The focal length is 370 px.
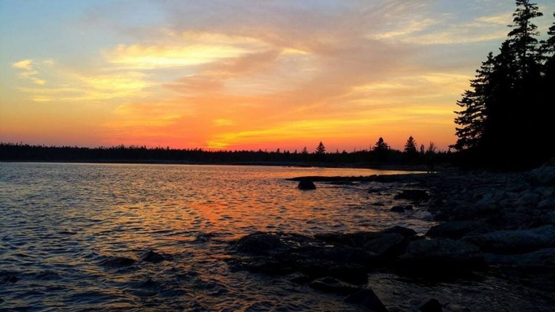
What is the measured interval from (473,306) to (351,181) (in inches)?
2240

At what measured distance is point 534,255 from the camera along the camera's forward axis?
1247 cm

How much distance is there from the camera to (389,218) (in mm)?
23812

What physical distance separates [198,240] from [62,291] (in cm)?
725

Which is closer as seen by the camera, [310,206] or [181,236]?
[181,236]

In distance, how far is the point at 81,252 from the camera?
14703 millimetres

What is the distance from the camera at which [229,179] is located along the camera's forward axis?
77.5m

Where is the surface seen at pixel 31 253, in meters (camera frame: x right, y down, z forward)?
(-9.48, 3.75, 14.34)

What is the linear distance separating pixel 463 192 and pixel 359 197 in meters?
9.55

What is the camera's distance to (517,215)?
17.8 m

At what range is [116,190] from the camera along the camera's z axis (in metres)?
44.8

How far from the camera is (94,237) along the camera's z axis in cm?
1755

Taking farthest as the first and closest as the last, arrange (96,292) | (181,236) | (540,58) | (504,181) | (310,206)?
1. (540,58)
2. (504,181)
3. (310,206)
4. (181,236)
5. (96,292)

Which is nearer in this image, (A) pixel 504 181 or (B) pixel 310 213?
(B) pixel 310 213

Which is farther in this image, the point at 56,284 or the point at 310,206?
the point at 310,206

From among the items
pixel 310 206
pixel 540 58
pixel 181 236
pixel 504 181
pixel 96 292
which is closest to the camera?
pixel 96 292

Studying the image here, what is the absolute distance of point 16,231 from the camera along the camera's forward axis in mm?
18719

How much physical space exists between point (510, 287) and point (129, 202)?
29631 millimetres

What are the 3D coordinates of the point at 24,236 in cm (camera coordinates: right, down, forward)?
(-1185, 376, 1739)

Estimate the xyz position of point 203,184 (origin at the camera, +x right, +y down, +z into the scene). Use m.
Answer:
(-11.88, 4.66, 59.69)

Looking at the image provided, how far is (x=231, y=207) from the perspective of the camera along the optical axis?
99.0ft

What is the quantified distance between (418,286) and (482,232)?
6.74 m

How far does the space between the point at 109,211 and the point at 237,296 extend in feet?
66.8
